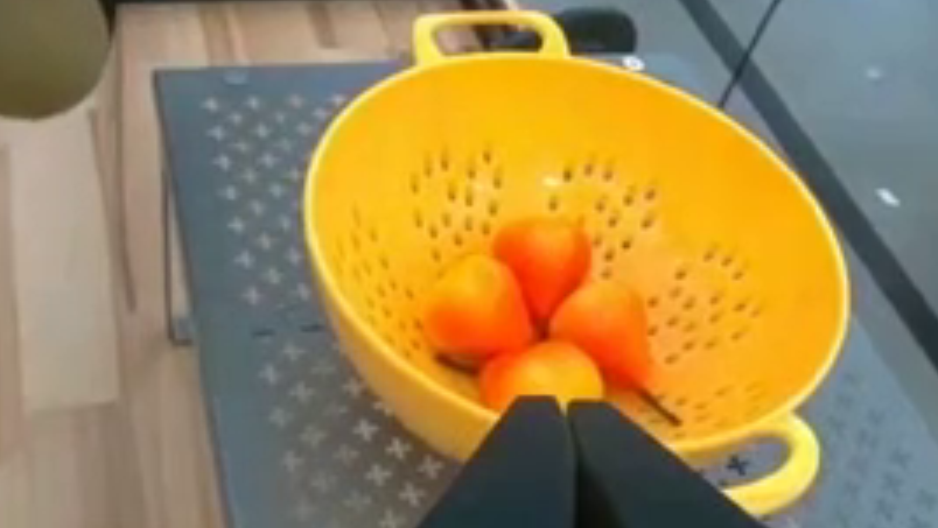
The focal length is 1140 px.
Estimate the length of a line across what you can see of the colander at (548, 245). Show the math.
Actual size ≈ 15.3 cm
Edges: (306, 200), (850, 301)
Apparent size = √((850 - 306)² + (301 - 200)²) = 553 px
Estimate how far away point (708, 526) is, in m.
0.08
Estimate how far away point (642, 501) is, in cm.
8.2
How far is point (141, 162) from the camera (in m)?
0.62
